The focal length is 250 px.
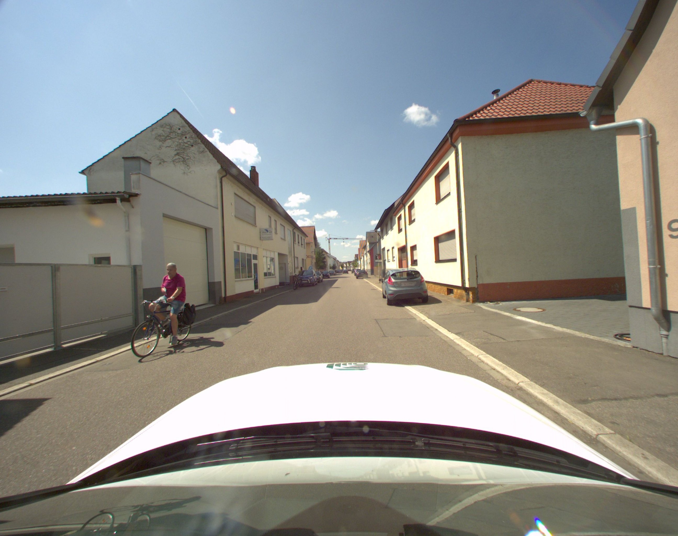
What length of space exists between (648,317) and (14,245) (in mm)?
15885

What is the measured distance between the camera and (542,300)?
8.79 meters

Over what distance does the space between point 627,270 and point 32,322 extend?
11.2 m

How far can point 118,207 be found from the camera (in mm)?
8000

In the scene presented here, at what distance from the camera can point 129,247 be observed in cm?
795

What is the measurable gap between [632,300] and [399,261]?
19.1 metres

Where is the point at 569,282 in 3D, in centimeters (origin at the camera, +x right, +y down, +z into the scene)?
(810, 57, 912)

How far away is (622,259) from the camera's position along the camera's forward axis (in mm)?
4127

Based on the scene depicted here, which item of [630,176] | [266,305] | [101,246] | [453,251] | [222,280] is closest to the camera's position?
[630,176]

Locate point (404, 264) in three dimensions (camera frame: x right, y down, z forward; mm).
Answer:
(5298, -153, 22044)

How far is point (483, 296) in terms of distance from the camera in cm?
919

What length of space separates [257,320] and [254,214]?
12.3 meters

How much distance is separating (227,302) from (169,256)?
444 centimetres

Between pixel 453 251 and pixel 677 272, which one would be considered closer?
pixel 677 272

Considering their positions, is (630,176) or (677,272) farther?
(630,176)

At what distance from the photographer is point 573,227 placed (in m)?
9.13

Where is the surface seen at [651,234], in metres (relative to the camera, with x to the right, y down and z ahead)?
(4.51, -0.46, 3.72)

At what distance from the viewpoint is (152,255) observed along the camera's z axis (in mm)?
8412

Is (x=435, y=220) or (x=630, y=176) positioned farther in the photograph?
(x=435, y=220)

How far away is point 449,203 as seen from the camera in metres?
10.6

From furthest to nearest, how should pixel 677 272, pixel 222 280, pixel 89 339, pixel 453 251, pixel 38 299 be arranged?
pixel 222 280 > pixel 453 251 > pixel 89 339 > pixel 38 299 > pixel 677 272

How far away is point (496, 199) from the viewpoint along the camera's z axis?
30.2 ft

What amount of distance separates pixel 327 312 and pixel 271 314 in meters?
2.04
